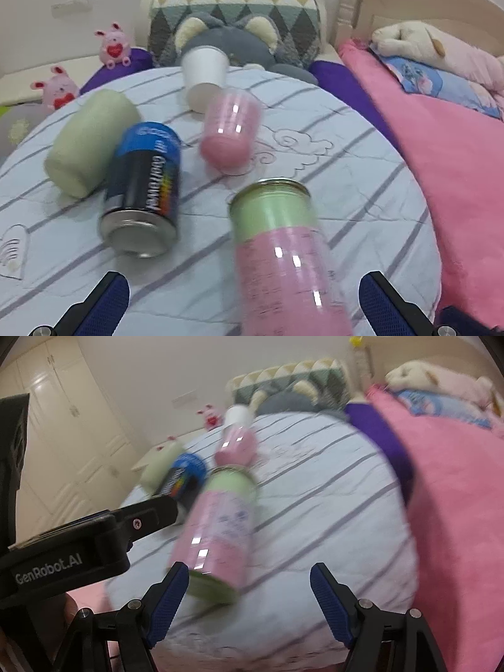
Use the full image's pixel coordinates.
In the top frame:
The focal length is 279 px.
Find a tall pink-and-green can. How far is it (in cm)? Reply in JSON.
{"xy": [288, 285], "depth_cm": 14.5}
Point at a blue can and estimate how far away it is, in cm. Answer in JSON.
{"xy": [143, 191], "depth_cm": 19.3}
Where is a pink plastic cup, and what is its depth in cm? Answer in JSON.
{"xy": [230, 129], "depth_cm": 26.2}
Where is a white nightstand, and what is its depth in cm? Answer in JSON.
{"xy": [22, 86], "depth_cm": 98.9}
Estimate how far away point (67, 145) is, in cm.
22.2
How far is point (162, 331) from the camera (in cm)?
17.9
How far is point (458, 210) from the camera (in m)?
0.474
